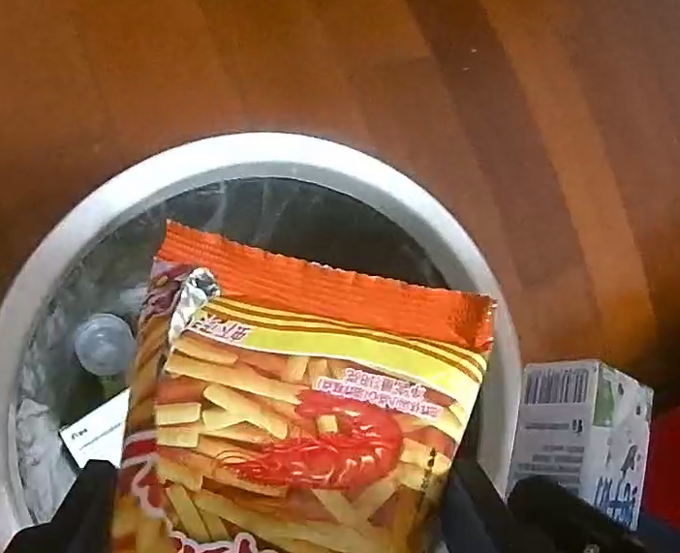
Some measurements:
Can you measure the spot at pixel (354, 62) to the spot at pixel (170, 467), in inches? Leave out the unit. 22.0
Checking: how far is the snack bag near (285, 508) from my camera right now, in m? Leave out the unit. 0.097
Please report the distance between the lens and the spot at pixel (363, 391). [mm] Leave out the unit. 109
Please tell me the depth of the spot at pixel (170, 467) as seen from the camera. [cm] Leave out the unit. 9.8
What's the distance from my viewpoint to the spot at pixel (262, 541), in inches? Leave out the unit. 3.7
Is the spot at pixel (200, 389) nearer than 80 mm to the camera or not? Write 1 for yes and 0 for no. 0
